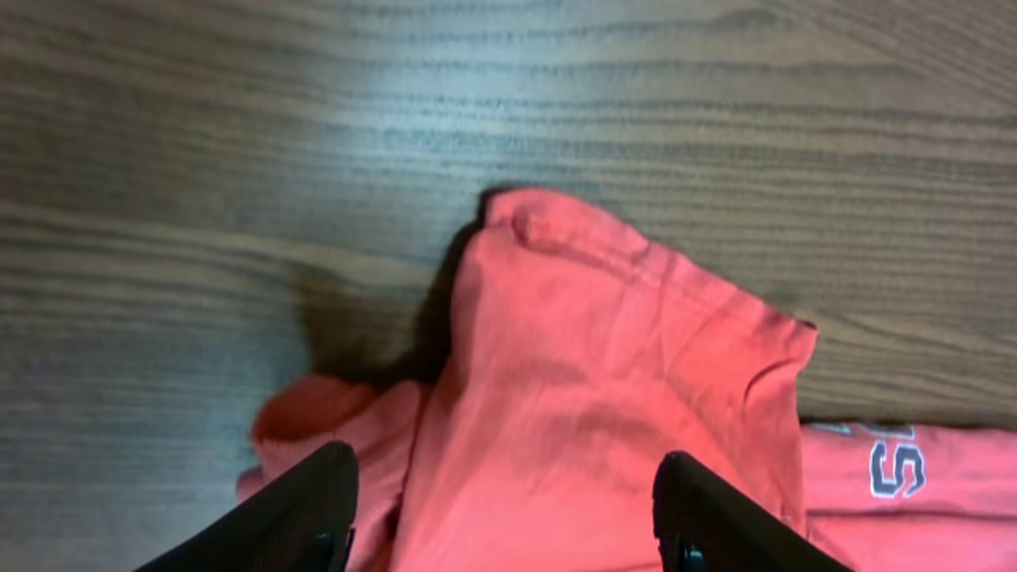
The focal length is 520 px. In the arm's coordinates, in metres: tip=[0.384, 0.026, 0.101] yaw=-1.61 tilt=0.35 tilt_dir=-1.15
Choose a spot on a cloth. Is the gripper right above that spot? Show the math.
Cloth: at (626, 363)
Going straight down, the gripper lands at: (416, 293)
Gap right in the image ≈ 0.084 m
Gap up in the image ≈ -0.033 m
Image right, in the arm's axes = (cos(yaw), sin(yaw)) = (cos(-1.61), sin(-1.61)) = (-0.039, -0.999)
Image up, in the arm's axes = (-sin(yaw), cos(yaw)) = (0.999, -0.039)
Move = gap right * image right + gap up * image up = 0.084 * (-0.039, -0.999) + (-0.033) * (0.999, -0.039) = (-0.036, -0.083) m
Target = tip + move = (0.384, 0.026) + (-0.036, -0.083) = (0.348, -0.057) m
Distance to move = sqrt((-0.036)^2 + (-0.083)^2) = 0.090 m
Lined up (within 0.02 m)? 0.090 >= 0.02, so no
